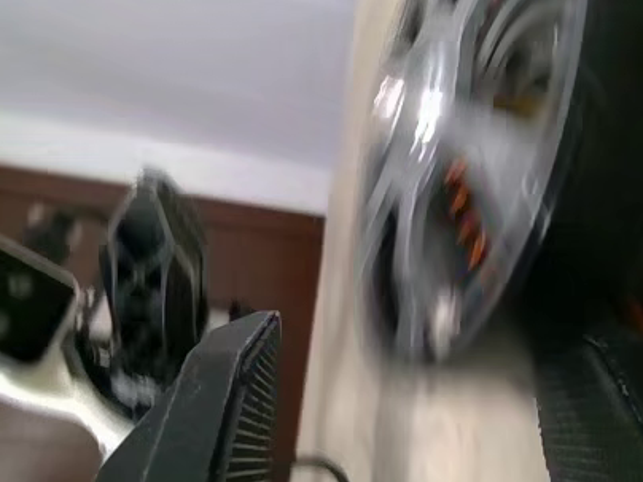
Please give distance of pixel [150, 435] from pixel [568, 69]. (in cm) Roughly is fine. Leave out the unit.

6

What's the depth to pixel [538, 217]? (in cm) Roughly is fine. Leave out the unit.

7

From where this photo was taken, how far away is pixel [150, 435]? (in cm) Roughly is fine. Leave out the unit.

7

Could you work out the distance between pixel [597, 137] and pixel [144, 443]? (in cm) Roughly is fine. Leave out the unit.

6

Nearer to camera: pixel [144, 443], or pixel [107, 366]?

pixel [144, 443]

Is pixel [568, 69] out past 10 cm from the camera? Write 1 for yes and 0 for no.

0

